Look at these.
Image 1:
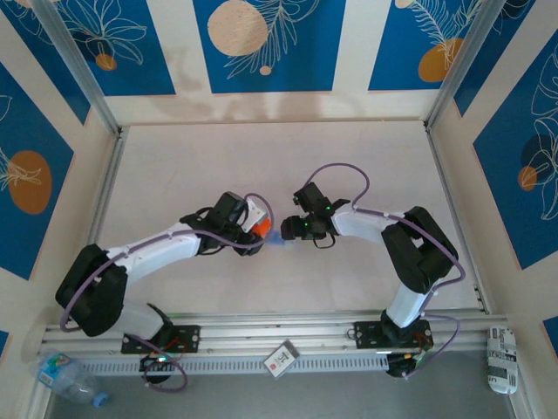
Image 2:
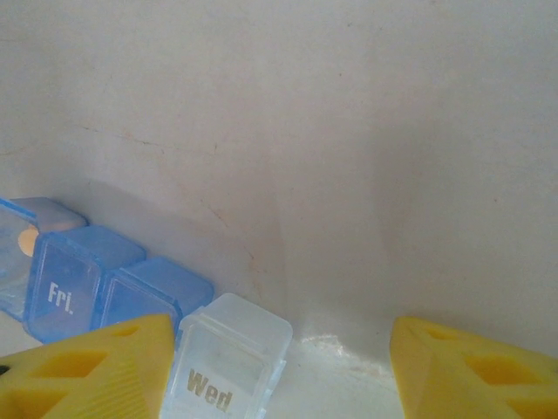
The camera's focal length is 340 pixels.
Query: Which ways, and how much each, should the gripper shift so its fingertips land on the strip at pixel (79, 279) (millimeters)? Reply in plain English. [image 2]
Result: 62 mm left, 7 mm up and 13 mm forward to reach the strip at pixel (79, 279).
